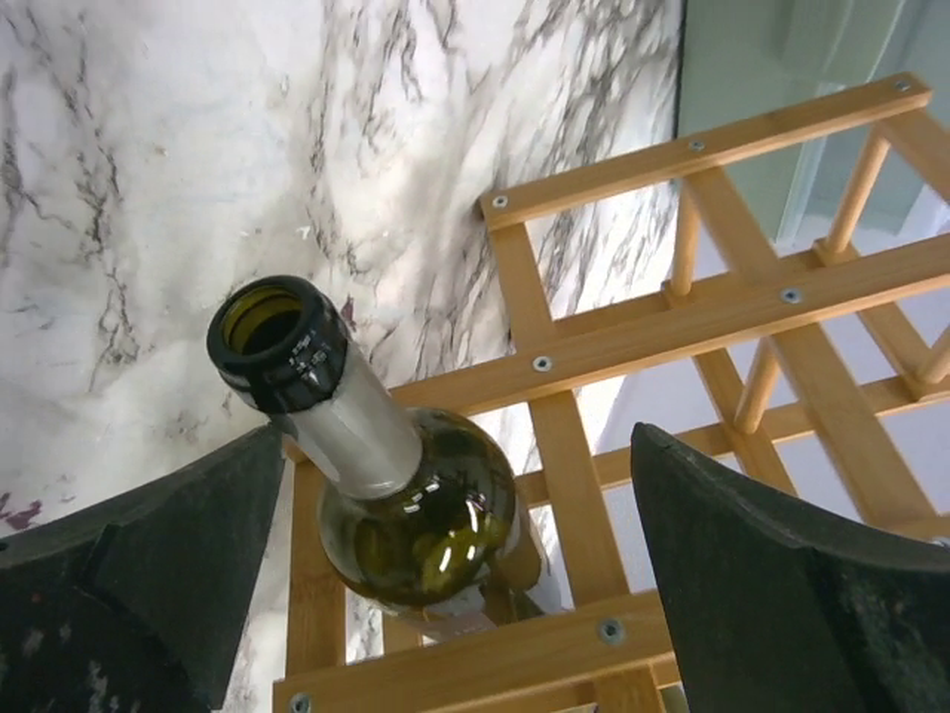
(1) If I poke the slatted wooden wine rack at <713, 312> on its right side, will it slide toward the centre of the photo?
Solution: Yes.
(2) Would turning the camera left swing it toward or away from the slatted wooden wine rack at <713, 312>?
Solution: Away from.
